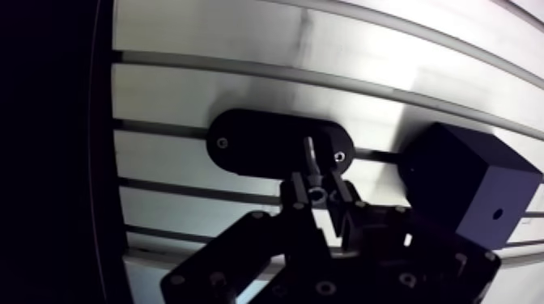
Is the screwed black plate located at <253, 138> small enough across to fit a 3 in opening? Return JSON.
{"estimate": true}
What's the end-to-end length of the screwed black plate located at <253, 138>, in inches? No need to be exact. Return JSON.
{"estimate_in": 4}
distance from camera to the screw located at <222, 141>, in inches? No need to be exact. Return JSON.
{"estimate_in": 8}
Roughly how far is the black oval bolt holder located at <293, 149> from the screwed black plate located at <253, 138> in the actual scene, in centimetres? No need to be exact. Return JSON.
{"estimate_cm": 3}
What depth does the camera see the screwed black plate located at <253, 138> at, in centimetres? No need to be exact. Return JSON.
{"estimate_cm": 21}
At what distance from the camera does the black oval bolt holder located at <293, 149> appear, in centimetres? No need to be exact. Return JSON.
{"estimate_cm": 21}
